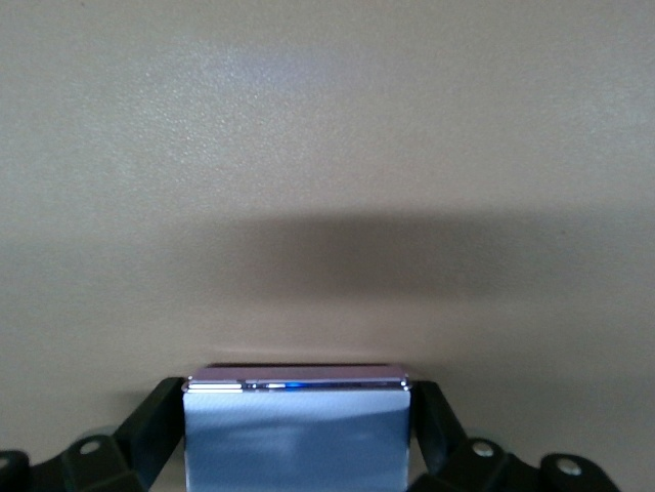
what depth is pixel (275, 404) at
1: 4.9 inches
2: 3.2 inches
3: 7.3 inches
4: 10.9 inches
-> 1
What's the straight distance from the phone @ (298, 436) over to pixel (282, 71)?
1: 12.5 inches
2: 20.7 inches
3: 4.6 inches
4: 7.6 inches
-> 3
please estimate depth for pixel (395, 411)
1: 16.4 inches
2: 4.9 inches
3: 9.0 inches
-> 2
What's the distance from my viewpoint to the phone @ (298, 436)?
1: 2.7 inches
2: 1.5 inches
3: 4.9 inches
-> 3
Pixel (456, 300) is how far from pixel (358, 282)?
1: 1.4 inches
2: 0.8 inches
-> 1
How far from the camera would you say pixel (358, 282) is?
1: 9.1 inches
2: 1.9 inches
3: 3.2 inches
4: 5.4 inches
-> 4
